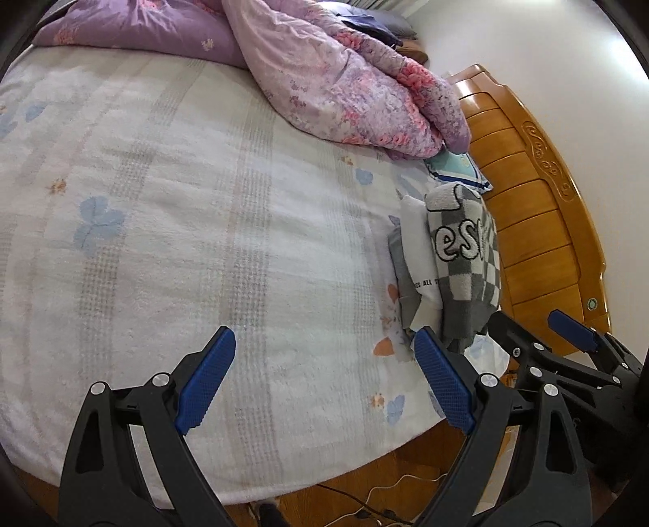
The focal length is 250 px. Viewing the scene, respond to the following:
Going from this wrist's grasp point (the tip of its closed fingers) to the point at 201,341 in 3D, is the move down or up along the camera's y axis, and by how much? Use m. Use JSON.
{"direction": "down", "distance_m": 0.057}

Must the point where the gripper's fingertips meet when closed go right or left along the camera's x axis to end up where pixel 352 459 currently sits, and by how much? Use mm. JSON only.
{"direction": "right", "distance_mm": 53}

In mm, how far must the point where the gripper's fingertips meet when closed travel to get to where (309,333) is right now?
235

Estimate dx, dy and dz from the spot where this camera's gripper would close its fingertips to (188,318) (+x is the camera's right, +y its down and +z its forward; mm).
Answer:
(-159, 30, 136)

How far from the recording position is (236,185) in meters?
0.363

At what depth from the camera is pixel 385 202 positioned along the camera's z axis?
58.2cm

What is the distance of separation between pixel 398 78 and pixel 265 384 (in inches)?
33.30

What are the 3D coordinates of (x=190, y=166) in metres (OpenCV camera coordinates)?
(-0.199, -0.150, 0.325)

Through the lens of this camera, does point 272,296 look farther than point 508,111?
No

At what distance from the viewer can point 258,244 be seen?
1.165 feet

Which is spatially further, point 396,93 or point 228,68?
point 396,93

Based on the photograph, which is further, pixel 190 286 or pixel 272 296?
pixel 272 296

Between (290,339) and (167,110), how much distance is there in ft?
1.465

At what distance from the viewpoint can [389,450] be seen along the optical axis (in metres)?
0.356

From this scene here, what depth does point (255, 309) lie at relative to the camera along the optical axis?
32.1cm

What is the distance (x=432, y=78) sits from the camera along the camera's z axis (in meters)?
0.536

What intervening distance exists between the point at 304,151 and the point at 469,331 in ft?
1.554

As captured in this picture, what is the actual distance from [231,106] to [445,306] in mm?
560

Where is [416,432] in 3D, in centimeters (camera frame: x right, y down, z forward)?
(20.1, 35.2, 40.6)

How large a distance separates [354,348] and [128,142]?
1.637 feet

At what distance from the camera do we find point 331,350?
14.44 inches

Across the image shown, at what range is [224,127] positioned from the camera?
15.04 inches

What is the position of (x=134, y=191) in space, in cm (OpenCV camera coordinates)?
(-25.7, -10.1, 26.4)

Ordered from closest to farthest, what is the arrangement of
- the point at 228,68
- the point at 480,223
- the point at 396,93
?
the point at 480,223 < the point at 228,68 < the point at 396,93

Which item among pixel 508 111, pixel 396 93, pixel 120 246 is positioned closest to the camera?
pixel 120 246

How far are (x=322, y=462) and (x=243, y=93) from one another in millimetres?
714

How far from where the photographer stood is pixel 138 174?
0.272 meters
